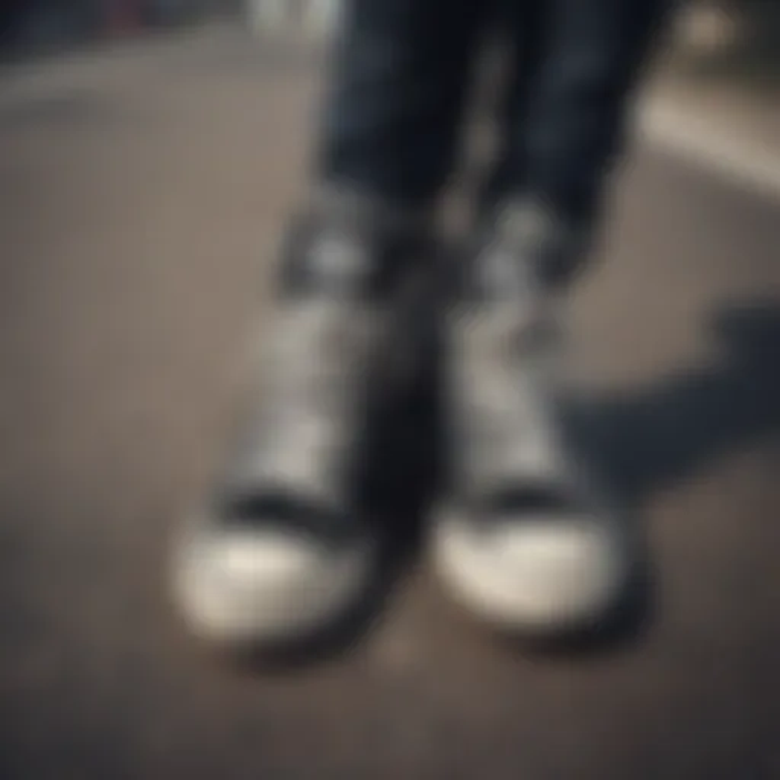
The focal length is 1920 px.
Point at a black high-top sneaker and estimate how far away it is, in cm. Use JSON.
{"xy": [305, 437], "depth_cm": 95.8}
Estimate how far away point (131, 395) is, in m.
1.201
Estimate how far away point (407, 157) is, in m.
0.990
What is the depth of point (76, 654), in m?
0.910
